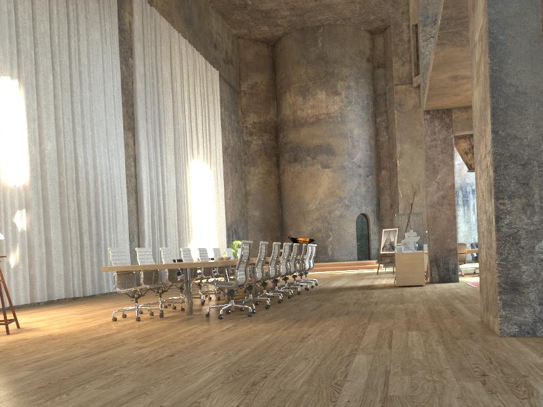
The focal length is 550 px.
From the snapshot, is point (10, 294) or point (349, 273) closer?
point (10, 294)

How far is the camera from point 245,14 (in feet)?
83.8

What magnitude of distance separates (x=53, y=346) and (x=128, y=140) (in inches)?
435

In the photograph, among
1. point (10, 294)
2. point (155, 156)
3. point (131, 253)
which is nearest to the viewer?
point (10, 294)

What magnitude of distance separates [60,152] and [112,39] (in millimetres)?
4323

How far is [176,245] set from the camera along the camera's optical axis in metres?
18.1

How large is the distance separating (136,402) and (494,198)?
11.2 ft

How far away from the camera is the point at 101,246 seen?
1345 cm

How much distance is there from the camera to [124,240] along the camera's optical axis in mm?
14768

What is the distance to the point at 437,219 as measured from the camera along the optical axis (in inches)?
481

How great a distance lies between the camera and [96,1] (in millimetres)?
14562

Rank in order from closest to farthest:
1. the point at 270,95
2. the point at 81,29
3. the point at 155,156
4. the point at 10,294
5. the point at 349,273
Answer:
1. the point at 10,294
2. the point at 81,29
3. the point at 155,156
4. the point at 349,273
5. the point at 270,95

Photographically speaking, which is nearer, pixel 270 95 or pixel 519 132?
pixel 519 132

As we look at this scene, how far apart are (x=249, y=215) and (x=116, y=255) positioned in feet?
64.8

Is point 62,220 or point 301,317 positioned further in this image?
point 62,220

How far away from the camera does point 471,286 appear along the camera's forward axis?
10.6 metres

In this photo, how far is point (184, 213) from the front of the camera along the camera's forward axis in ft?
62.5

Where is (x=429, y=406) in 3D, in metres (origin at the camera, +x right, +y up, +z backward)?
(0.80, -1.03, -2.68)

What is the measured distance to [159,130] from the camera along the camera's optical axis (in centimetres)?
1764

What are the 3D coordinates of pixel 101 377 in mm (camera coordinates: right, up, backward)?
(-1198, -1227, -3786)

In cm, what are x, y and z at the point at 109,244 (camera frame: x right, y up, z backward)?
(-411, -104, -1397)

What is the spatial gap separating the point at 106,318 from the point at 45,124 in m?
5.71

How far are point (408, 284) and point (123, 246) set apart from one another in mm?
7623
